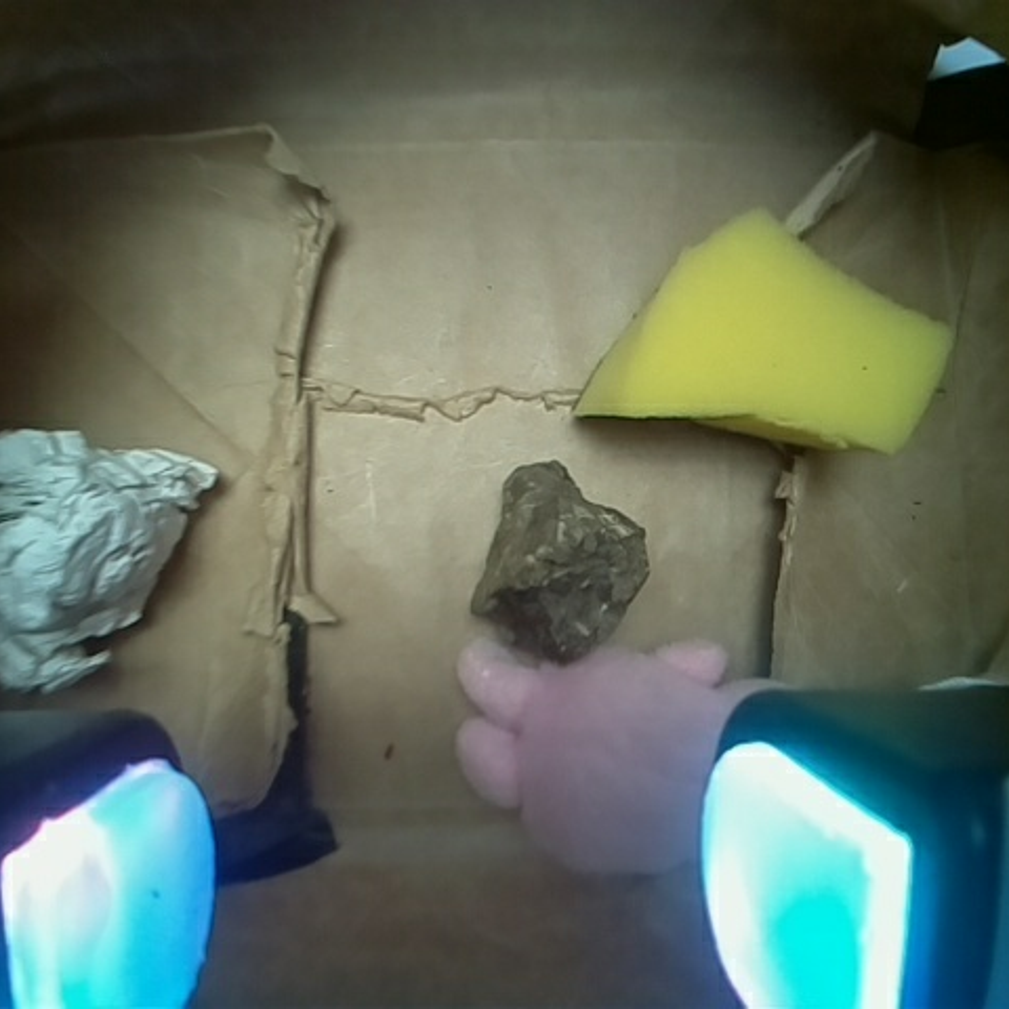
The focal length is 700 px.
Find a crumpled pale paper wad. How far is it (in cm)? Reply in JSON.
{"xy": [32, 547], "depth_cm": 11.3}
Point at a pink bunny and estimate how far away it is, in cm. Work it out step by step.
Location: (604, 745)
Opposite edges: (613, 873), (615, 648)
Apparent span = √((615 − 613)² + (873 − 648)²) = 225 px
Real span ≈ 4.2 cm
Depth = focal length × real span ÷ apparent span = 700 × 4.2 ÷ 225 = 13.1 cm
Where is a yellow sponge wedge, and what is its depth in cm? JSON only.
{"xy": [772, 339], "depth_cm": 12.3}
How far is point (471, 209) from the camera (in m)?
0.157
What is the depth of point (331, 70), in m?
0.153
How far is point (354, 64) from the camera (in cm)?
15.2
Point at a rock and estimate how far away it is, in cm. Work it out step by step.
Location: (562, 560)
Opposite edges: (498, 525), (623, 617)
Apparent span = √((623 − 498)² + (617 − 525)²) = 155 px
Real span ≈ 3.0 cm
Depth = focal length × real span ÷ apparent span = 700 × 3.0 ÷ 155 = 13.5 cm
